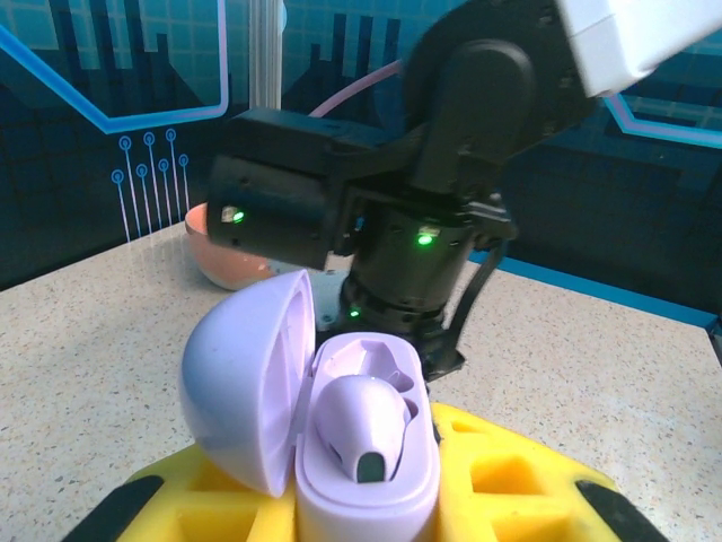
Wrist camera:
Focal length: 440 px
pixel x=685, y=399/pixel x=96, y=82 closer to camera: Pixel x=685, y=399
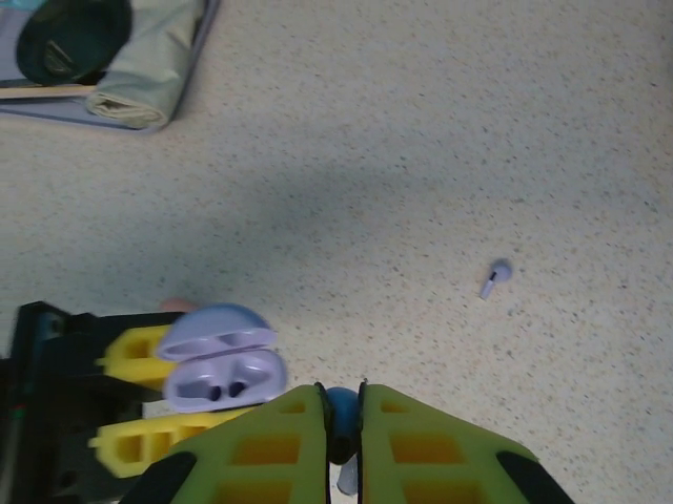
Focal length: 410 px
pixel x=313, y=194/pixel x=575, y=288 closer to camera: Pixel x=575, y=288
